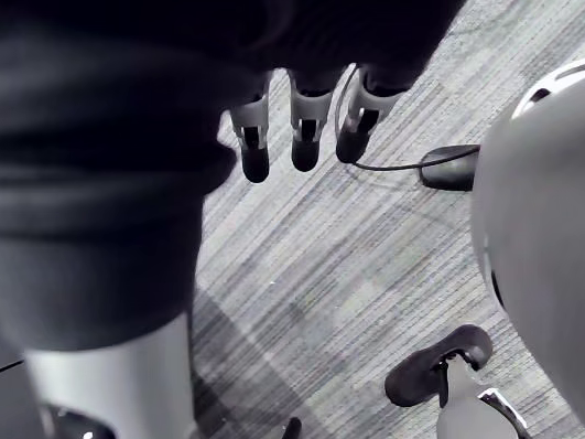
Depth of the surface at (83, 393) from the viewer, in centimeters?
6 centimeters

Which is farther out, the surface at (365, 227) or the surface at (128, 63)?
the surface at (365, 227)

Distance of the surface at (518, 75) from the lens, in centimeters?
54 centimeters

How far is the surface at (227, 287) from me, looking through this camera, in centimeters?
66 centimeters

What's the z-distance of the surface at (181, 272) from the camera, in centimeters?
6 centimeters

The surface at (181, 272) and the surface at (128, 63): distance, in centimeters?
4 centimeters

